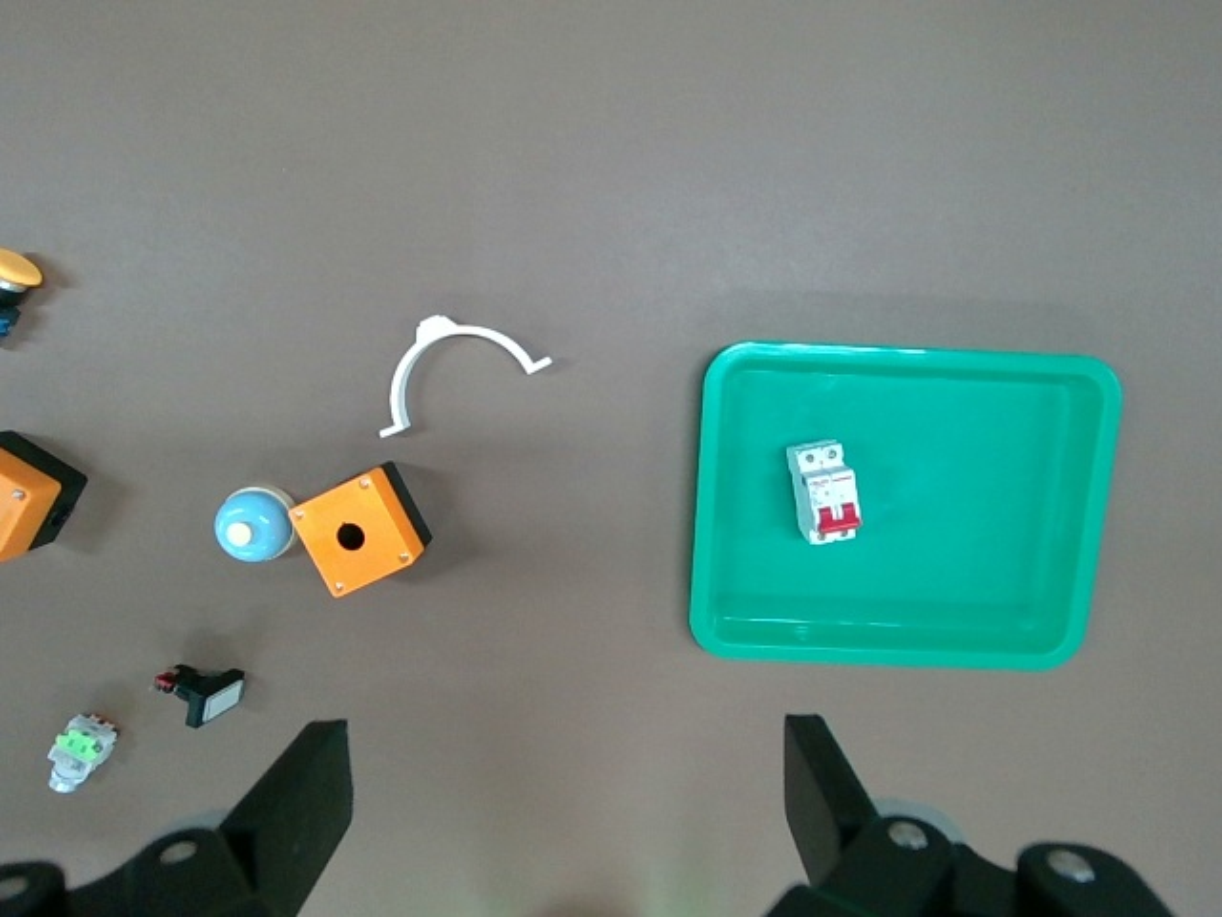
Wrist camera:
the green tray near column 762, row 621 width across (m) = 0.34
